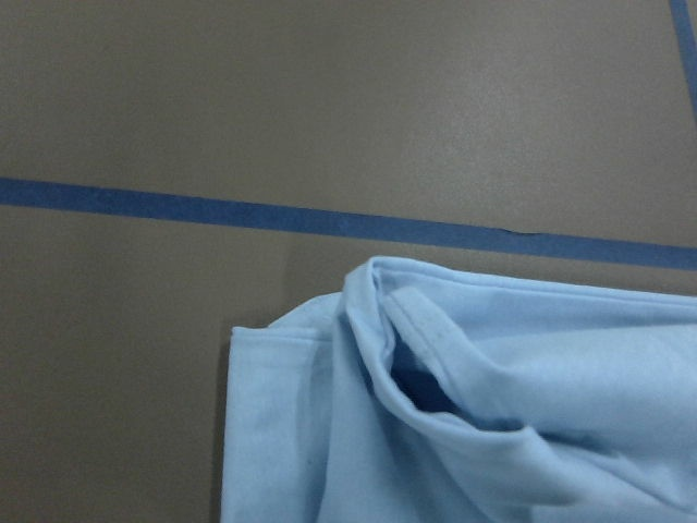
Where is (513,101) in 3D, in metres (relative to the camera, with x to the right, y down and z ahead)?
(0.073, -0.072, 0.225)

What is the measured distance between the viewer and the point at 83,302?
0.173 meters

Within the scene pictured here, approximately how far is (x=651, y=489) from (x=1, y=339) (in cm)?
21.9

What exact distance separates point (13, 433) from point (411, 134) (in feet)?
0.585

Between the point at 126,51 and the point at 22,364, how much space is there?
0.416 ft

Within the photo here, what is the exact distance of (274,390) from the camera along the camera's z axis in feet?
0.554

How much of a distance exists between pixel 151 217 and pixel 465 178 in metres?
0.124

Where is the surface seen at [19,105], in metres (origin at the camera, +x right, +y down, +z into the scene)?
(-0.126, -0.061, 0.192)

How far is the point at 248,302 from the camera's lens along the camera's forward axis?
0.590ft

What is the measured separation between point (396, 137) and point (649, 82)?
0.429 feet

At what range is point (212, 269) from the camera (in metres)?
0.182

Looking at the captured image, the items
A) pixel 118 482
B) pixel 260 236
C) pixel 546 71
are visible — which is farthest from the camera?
pixel 546 71

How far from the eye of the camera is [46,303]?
0.171 metres

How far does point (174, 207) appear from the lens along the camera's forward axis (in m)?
0.187

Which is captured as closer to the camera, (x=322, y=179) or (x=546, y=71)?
(x=322, y=179)

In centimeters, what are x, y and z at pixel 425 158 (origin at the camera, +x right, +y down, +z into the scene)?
(3.2, -4.4, 21.0)

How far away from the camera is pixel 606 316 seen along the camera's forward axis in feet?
0.620

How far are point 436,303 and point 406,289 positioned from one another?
1.2 centimetres

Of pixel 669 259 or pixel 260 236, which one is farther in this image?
pixel 669 259

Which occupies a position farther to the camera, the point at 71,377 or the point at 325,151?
the point at 325,151

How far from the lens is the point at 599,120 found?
22.9cm

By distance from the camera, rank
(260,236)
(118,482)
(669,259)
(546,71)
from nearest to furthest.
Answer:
(118,482) → (260,236) → (669,259) → (546,71)

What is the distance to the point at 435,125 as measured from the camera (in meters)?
0.215
